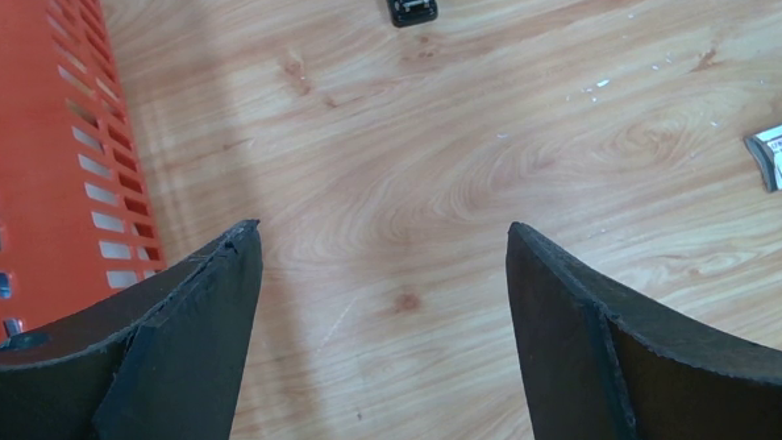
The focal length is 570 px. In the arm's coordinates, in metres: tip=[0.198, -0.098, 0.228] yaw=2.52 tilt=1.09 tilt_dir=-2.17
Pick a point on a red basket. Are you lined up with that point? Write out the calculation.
Red basket: pixel (26, 235)
Where the gripper would land if lowered vertically: (396, 258)
Error right in the image ≈ -0.127 m
Error up in the image ≈ 0.001 m
Image right, in the arm's axes = (cos(yaw), sin(yaw)) = (cos(2.52), sin(2.52)) = (-0.813, 0.582)
Image up, in the arm's axes = (-sin(yaw), cos(yaw)) = (-0.582, -0.813)
Move = error right * image right + error up * image up = -0.127 * (-0.813, 0.582) + 0.001 * (-0.582, -0.813) = (0.103, -0.075) m
New position = tip + move = (0.198, -0.098) + (0.103, -0.075) = (0.301, -0.173) m
Distance to move = sqrt(0.103^2 + (-0.075)^2) = 0.127 m
Lined up (within 0.02 m)? 0.127 >= 0.02, so no
